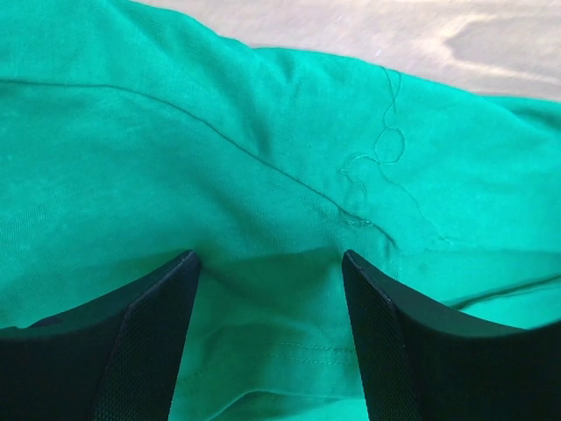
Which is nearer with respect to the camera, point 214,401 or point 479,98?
point 214,401

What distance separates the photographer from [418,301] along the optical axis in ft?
0.292

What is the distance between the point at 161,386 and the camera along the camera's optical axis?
10.6 centimetres

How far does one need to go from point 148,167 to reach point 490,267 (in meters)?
0.202

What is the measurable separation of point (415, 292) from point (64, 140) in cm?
13.5

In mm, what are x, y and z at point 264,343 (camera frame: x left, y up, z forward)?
(9, -62, 166)

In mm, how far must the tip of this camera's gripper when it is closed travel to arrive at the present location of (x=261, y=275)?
15

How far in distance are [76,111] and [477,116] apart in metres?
0.198

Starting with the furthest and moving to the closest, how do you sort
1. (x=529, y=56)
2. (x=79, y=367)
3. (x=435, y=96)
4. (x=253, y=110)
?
1. (x=529, y=56)
2. (x=435, y=96)
3. (x=253, y=110)
4. (x=79, y=367)

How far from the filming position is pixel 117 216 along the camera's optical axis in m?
0.138

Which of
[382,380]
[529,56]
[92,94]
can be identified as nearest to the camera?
[382,380]

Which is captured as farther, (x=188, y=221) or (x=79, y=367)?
(x=188, y=221)

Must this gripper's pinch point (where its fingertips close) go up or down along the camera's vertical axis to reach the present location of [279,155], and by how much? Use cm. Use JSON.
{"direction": "up", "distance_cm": 4.6}

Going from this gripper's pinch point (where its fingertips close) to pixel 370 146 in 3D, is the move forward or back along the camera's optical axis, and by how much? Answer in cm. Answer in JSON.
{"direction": "forward", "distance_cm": 2.5}

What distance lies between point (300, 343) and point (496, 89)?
18.7cm

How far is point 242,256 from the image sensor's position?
0.156m

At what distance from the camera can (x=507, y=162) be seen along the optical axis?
0.203m

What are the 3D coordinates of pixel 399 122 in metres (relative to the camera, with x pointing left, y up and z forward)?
(-0.060, 0.048, 0.177)

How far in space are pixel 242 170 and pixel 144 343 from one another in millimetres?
82

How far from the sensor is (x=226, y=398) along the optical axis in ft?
0.524

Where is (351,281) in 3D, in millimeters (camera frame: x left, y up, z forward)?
(-27, -26, 135)

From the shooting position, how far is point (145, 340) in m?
0.094

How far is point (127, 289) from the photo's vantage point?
0.099 m

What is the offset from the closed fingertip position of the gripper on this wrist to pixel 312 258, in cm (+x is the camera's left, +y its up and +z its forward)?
(-2.1, -0.2, 1.6)

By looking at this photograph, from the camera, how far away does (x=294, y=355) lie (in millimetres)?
168
